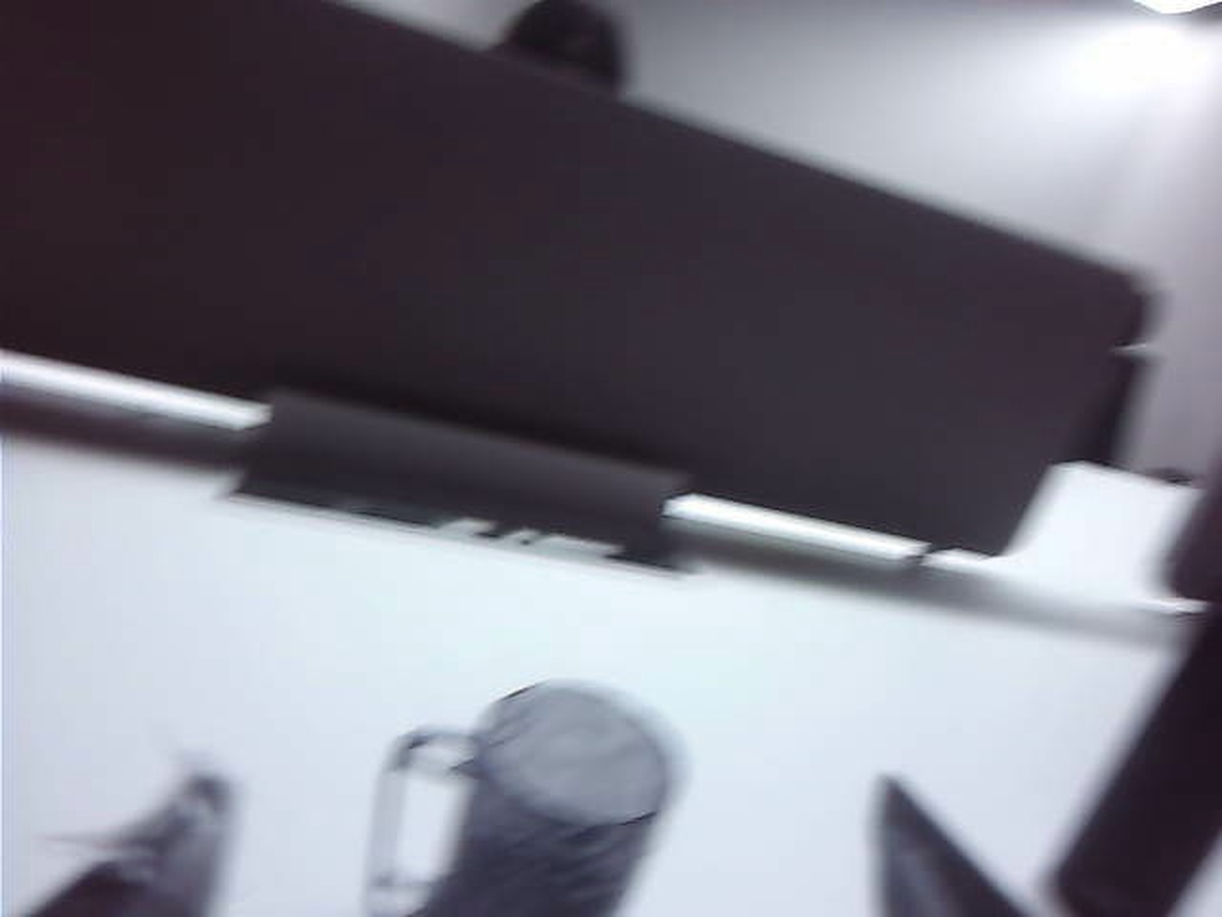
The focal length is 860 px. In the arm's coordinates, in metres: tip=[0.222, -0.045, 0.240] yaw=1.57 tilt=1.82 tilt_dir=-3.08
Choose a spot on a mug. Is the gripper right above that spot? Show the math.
Mug: pixel (596, 793)
Going straight down, the gripper lands: below the picture
Gap right in the picture ≈ 0.029 m
Gap up in the picture ≈ 0.186 m
Picture right, in the arm's axes = (cos(yaw), sin(yaw)) = (cos(1.57), sin(1.57)) = (0.001, 1.000)
Picture up, in the arm's axes = (-sin(yaw), cos(yaw)) = (-1.000, 0.001)
Move = gap right × picture right + gap up × picture up = 0.029 × (0.001, 1.000) + 0.186 × (-1.000, 0.001) = (-0.186, 0.029) m
Goal = tip + move = (0.222, -0.045) + (-0.186, 0.029) = (0.036, -0.016) m
Length of the move = √((-0.186)² + 0.029²) = 0.188 m
Lined up (within 0.02 m)? 0.188 ≥ 0.02, so no
